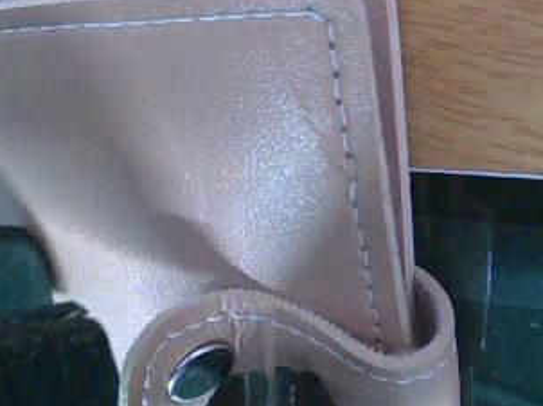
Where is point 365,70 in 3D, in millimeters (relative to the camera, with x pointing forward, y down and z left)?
(67, -13, -9)

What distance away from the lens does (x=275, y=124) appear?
0.242 ft

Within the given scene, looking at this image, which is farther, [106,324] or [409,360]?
[106,324]

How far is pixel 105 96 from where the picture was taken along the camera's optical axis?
8.2cm

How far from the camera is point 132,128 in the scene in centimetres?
8.2

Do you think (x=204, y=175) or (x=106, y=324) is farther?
(x=106, y=324)

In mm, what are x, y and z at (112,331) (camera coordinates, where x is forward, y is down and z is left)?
(106, 19, 24)

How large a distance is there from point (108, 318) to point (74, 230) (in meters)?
0.015

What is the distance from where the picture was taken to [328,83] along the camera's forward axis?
0.226ft

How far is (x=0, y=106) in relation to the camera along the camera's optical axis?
0.297 ft

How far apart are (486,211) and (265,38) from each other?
3.7 centimetres

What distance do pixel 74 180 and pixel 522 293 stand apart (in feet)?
0.196

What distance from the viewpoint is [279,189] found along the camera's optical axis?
0.078 meters

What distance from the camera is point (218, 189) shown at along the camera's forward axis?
8.2 centimetres

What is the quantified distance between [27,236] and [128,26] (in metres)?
0.041

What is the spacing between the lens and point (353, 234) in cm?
7.7

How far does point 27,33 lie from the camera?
3.22 inches

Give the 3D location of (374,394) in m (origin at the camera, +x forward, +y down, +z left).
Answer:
(0.085, 0.023, -0.012)

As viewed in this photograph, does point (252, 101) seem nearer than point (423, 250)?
Yes
